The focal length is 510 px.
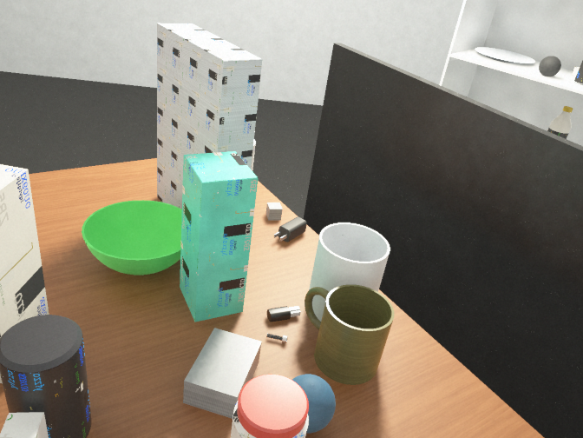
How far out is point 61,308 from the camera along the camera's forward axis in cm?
62.5

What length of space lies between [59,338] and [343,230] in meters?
0.380

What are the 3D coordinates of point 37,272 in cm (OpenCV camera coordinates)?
(-26.8, 5.6, 53.4)

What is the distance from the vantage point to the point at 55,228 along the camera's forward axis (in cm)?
76.4

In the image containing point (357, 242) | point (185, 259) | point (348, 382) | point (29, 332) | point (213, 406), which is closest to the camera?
point (29, 332)

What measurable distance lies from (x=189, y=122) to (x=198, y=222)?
21.3cm

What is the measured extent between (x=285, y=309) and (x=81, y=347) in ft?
0.933

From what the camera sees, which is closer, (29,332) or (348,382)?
(29,332)

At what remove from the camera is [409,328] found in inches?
26.80

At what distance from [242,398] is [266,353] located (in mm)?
183

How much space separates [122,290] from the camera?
66.8 centimetres

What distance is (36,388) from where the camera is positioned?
1.336 ft

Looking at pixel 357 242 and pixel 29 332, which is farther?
pixel 357 242

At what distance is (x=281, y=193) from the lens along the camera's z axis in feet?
8.840

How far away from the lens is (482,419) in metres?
0.568

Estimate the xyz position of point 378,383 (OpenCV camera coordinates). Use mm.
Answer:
(102, 192, 591)

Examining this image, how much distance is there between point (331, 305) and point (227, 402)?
0.551 feet

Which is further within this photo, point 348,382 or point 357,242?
point 357,242

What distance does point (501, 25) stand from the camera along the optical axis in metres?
1.957

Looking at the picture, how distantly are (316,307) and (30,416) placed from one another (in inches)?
13.98

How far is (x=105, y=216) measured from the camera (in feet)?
2.408

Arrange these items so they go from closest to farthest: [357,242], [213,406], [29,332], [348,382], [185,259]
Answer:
[29,332], [213,406], [348,382], [185,259], [357,242]

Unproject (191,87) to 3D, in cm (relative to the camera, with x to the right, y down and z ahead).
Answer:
(-13.7, -18.0, 69.3)
